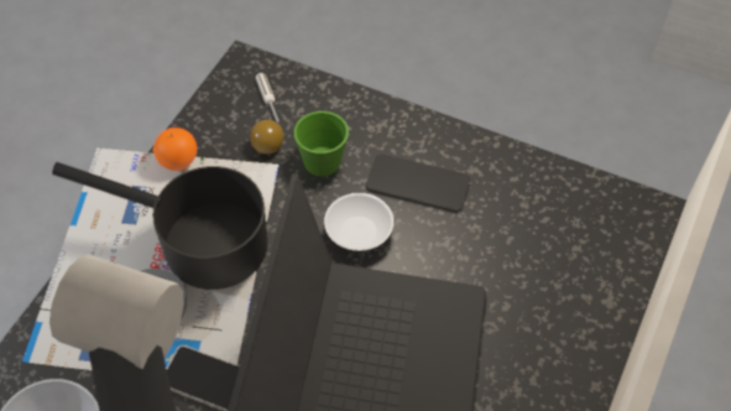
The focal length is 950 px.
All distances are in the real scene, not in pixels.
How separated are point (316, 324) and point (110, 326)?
49.8 cm

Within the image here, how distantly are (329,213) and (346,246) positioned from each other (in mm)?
71

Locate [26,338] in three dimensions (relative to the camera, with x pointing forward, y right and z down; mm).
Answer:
(1385, -507, 199)

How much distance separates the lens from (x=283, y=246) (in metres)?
1.239

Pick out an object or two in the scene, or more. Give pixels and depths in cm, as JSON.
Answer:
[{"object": "phone", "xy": [202, 376], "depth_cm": 134.5}, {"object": "cup", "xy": [322, 138], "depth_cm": 158.6}, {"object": "bowl", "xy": [359, 222], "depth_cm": 151.2}]

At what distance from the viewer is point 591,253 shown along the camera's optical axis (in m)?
1.489

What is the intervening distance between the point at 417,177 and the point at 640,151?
1.379 meters

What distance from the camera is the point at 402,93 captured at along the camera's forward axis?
9.422 feet

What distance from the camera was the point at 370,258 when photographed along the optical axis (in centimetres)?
147.8

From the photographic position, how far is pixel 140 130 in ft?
9.114

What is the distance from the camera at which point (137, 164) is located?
1.580 meters

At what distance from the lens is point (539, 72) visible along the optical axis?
9.599 feet

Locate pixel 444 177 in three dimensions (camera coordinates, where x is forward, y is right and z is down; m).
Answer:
(1.561, 0.128, -0.045)

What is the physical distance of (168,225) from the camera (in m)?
1.487
